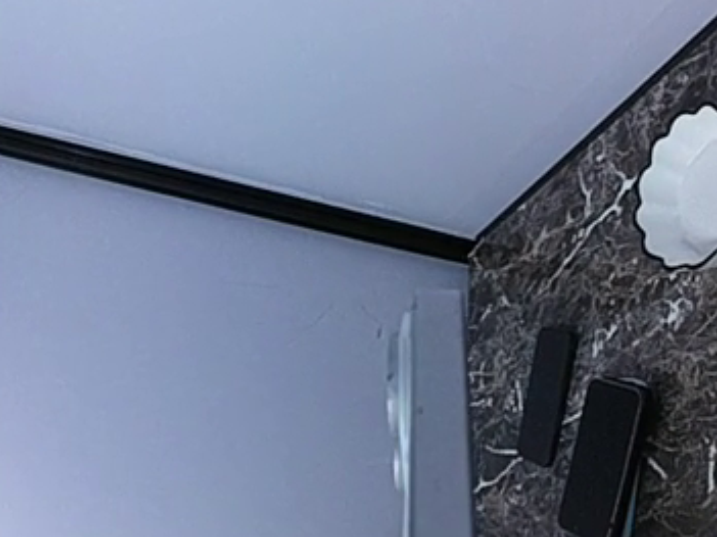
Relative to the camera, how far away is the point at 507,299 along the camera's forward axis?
865 millimetres

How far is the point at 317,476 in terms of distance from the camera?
0.86 m

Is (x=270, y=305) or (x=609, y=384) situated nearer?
(x=609, y=384)

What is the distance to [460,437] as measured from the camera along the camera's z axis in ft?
0.29

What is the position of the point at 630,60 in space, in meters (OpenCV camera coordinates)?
(0.278, -0.215, 0.662)

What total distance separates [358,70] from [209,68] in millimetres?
171

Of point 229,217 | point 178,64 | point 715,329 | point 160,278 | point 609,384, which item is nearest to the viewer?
point 715,329

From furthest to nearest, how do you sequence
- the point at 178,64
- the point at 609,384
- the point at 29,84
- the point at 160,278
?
the point at 160,278
the point at 29,84
the point at 178,64
the point at 609,384

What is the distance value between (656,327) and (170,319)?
59.0 centimetres

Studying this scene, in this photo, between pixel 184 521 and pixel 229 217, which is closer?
pixel 184 521

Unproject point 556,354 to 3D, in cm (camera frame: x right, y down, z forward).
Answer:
(20.8, 9.2, 71.6)

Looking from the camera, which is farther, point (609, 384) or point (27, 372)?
point (27, 372)

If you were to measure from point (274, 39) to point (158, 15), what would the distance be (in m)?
0.13

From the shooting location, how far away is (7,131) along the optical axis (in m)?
0.89

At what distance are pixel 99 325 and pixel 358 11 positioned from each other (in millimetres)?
498

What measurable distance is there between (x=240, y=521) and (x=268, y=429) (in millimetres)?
123

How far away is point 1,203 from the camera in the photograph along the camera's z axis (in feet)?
2.84

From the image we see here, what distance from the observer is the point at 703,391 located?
50.6cm

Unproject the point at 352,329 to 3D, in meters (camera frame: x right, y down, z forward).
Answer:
(-0.009, 0.084, 0.961)

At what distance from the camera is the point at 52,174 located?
906 millimetres

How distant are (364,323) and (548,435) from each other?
1.131 feet

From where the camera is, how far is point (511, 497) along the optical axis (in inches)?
29.75

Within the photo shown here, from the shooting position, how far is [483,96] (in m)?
0.75
